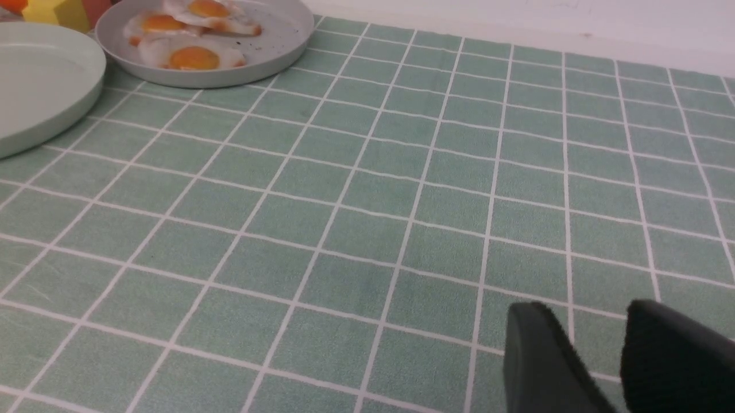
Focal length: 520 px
i need the depth for pixel (x=476, y=239)
Give it in inches.
Answer: 12.6
Give an estimate of the distance between pixel (x=430, y=146) and pixel (x=656, y=264). Give it in inches.
Answer: 6.7
Depth reading at pixel (x=177, y=139), in inches?
Answer: 14.9
What depth does the camera see pixel (x=656, y=264) at, in inches?
Answer: 12.3
How much distance separates the camera from pixel (x=430, y=146), in inches?
Answer: 15.3
Depth estimate for pixel (x=165, y=17), please. Give it in inches.
Answer: 19.6
How big is the depth gap between pixel (x=479, y=19) and pixel (x=255, y=305), in inches?
Answer: 10.3
Can you estimate how far pixel (x=479, y=19) is from pixel (x=255, y=305), in inches?
Answer: 15.7
